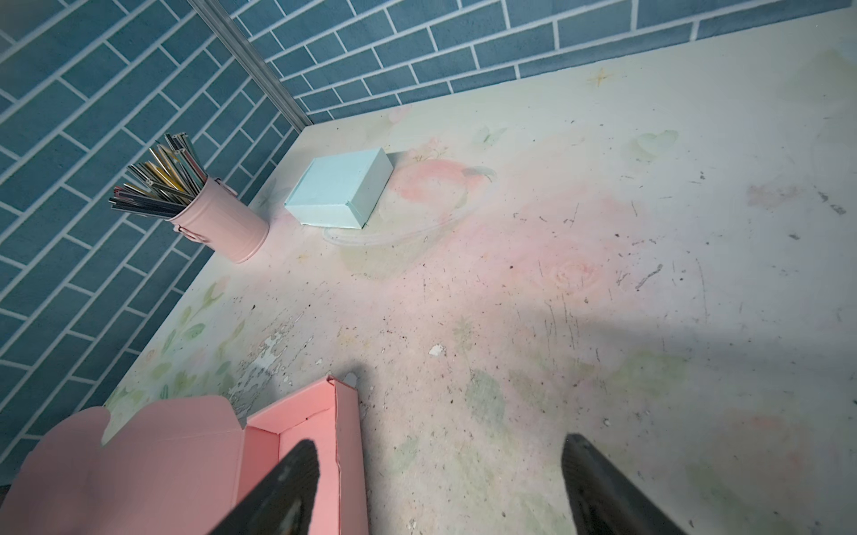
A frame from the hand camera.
- sideways move needed to align with the teal box at <334, 195>?
- 14.0 cm left
- How far in front of the tool tip does the teal box at <334, 195> sit along the approach axis, ignoring sideways offset?
- around 37.8 cm
